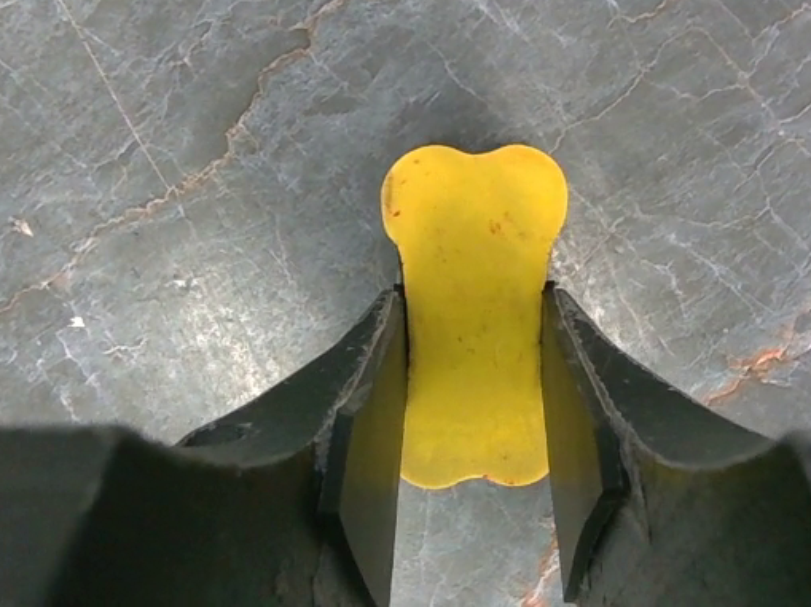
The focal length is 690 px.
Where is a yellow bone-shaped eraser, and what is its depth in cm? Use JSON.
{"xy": [470, 207], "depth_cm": 13.7}
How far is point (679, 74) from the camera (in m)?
0.157
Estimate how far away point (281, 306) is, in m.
0.157
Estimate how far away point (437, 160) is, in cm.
13.7
